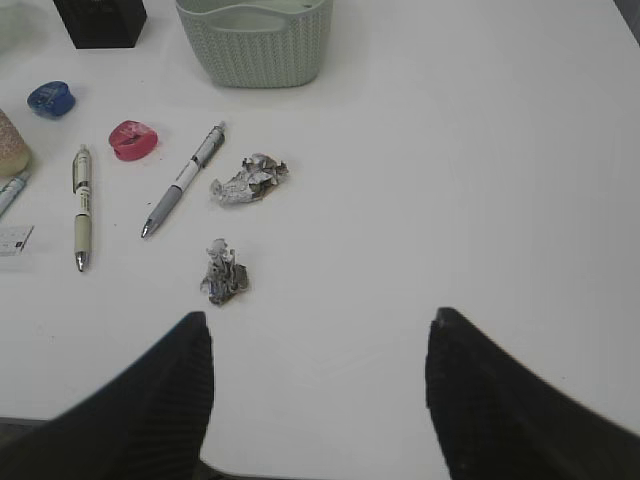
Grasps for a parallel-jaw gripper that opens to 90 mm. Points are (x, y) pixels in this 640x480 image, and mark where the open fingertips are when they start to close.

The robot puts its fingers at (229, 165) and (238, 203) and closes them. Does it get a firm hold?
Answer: No

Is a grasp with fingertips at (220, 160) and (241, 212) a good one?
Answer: No

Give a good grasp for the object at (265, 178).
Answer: [[251, 151], [273, 202]]

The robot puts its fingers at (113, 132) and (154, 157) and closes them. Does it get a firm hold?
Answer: Yes

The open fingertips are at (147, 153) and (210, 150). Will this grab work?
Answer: No

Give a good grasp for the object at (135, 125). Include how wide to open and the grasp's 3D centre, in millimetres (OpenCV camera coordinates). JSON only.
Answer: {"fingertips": [[103, 156], [167, 132]], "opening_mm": 64, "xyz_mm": [-181, -75, 481]}

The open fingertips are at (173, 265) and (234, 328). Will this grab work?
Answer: No

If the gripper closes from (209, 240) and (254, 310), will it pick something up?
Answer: Yes

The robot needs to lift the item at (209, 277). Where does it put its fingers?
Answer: [[199, 247], [254, 309]]

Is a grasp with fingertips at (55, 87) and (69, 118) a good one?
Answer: Yes

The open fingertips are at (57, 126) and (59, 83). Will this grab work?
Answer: Yes

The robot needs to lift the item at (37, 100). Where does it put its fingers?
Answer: [[23, 117], [83, 92]]

